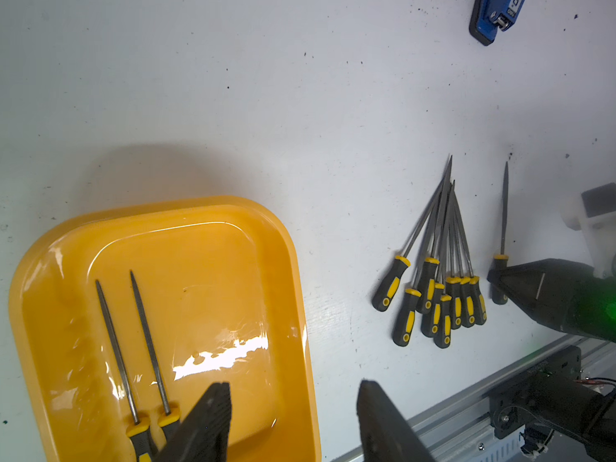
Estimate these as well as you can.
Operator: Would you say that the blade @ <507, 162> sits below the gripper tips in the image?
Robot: no
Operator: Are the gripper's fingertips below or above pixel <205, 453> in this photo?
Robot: above
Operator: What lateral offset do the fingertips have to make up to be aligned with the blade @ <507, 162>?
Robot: right by 28.2 cm
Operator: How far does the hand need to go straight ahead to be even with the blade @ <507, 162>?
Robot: 31.2 cm
